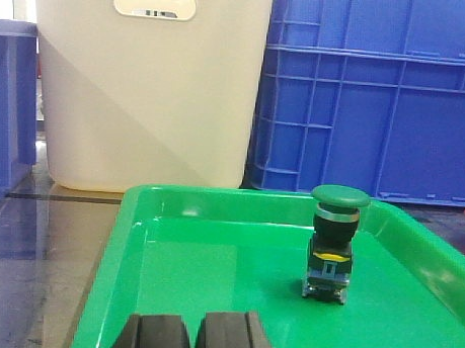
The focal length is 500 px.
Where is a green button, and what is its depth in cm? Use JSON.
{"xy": [339, 196], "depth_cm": 32.3}
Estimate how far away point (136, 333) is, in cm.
10.0
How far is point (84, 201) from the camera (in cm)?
51.2
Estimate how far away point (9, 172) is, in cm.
49.0
